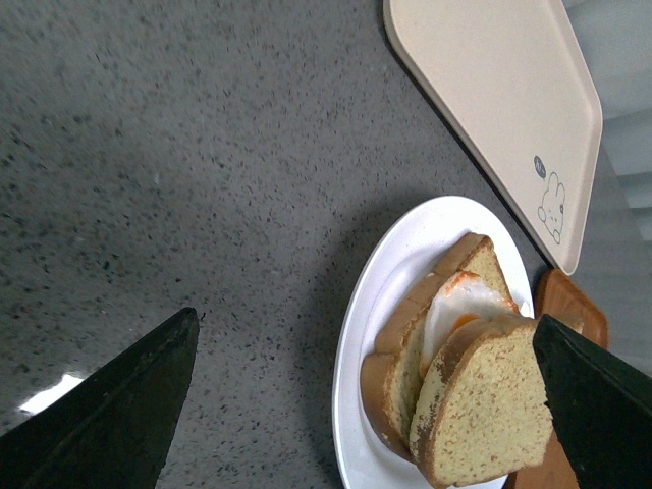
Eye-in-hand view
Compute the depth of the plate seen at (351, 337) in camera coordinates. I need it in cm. 20.0
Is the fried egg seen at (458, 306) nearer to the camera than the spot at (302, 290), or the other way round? spot at (302, 290)
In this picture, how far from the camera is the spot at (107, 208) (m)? 0.156
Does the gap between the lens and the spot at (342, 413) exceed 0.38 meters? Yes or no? No.
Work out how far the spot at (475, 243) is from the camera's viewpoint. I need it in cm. 26.8
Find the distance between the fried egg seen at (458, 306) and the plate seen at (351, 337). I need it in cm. 8.7
